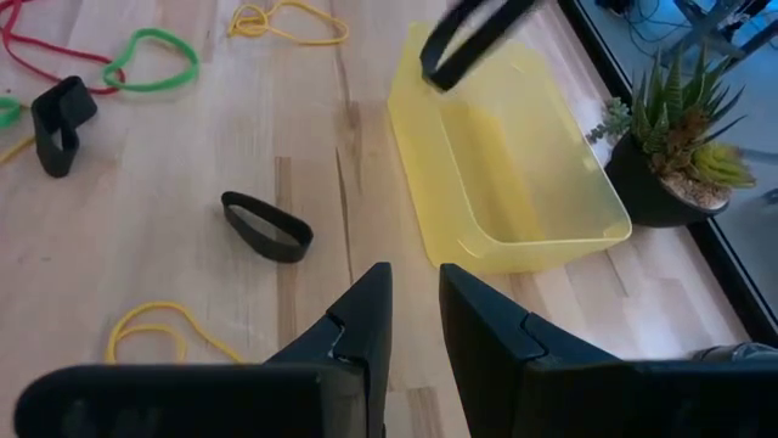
Q1. With axes x right, y down, z forward, give the vector in mm that goes from the camera to the small potted plant.
A1. (238, -38, 322)

